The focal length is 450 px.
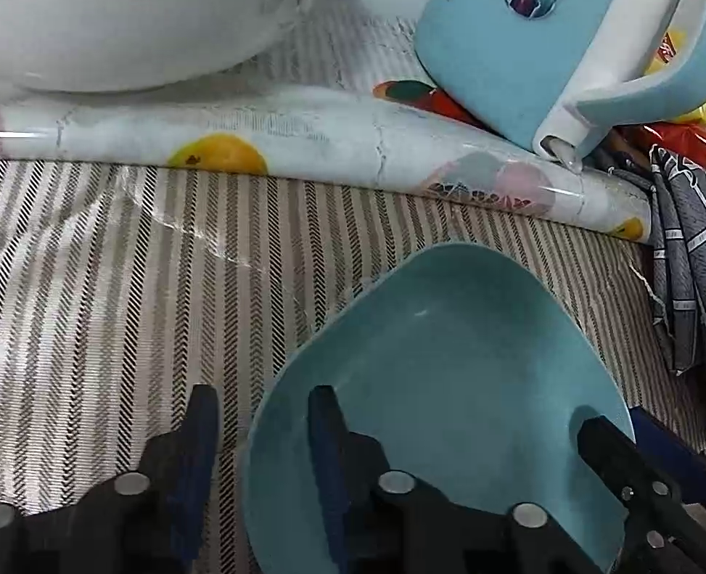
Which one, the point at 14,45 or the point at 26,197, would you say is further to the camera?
the point at 26,197

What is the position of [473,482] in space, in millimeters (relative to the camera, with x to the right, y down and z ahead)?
(48, 72, 153)

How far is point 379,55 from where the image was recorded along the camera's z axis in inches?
9.94

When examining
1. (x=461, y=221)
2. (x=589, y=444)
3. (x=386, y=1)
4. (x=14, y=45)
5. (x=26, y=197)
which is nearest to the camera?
(x=14, y=45)

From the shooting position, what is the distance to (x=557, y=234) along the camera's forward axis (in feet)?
0.779

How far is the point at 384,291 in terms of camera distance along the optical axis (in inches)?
5.71

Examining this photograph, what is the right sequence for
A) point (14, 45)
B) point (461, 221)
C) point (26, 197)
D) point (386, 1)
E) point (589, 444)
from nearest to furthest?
point (14, 45) < point (26, 197) < point (589, 444) < point (461, 221) < point (386, 1)

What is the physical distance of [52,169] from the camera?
0.139m

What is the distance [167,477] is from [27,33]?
0.430 feet

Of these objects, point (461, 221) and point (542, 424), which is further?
point (461, 221)

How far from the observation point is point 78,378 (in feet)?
0.376

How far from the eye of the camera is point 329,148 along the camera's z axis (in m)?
0.166

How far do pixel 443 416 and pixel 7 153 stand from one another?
0.192 meters

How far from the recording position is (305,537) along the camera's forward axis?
11.4cm

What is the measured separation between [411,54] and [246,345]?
0.227 m

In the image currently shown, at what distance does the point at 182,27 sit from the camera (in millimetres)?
115

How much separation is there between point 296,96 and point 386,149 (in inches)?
1.84

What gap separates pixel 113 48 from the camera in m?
0.110

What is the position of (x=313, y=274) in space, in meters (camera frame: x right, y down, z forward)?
(-0.015, -0.004, 0.162)

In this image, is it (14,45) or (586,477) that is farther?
(586,477)

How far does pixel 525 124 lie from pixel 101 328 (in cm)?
23.1

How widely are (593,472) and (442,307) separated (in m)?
0.099

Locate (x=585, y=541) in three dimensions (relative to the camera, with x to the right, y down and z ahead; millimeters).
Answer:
(99, 99, 140)
